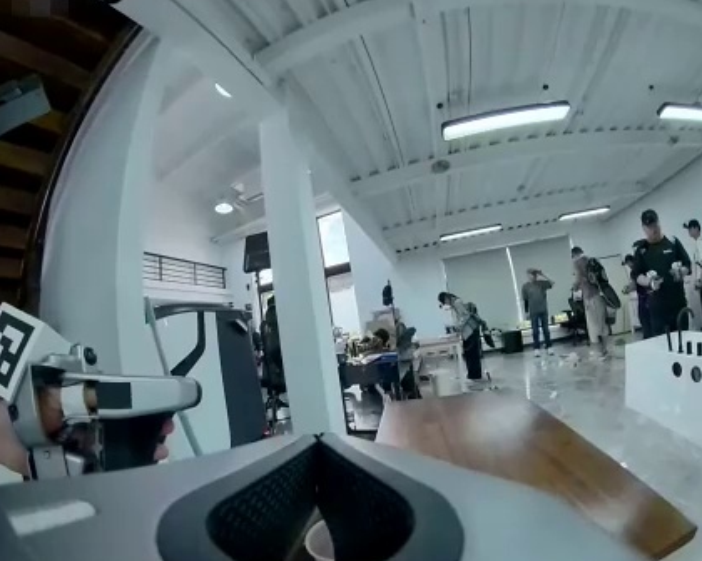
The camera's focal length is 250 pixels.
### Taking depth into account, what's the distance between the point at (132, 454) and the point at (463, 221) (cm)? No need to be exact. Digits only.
508

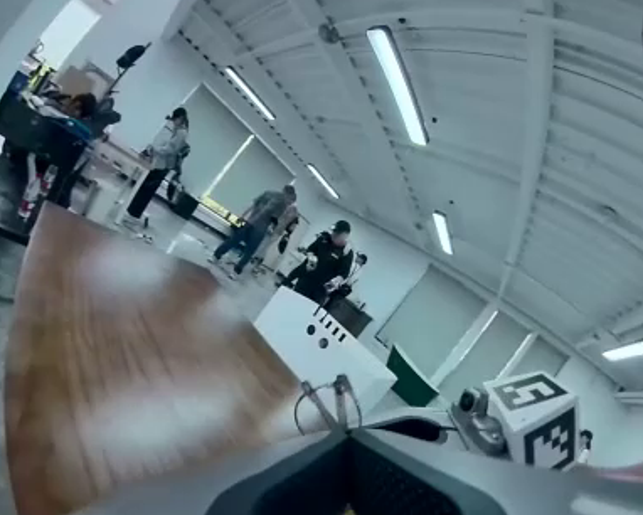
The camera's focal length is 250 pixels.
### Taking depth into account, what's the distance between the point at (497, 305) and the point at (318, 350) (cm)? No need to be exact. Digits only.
345

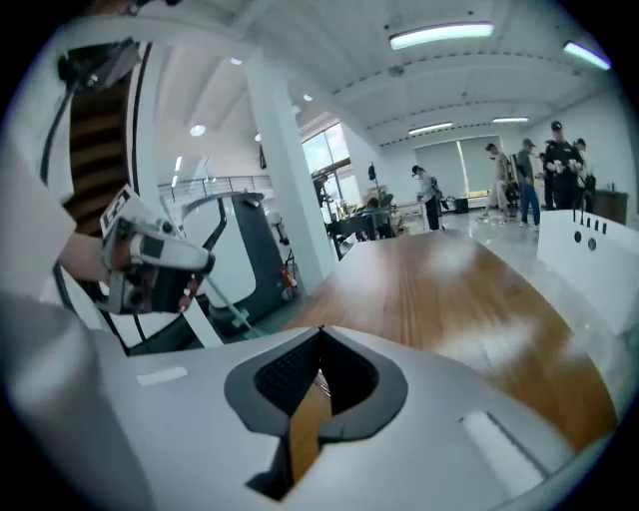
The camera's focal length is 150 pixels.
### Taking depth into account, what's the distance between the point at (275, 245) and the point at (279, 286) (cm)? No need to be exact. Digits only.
38

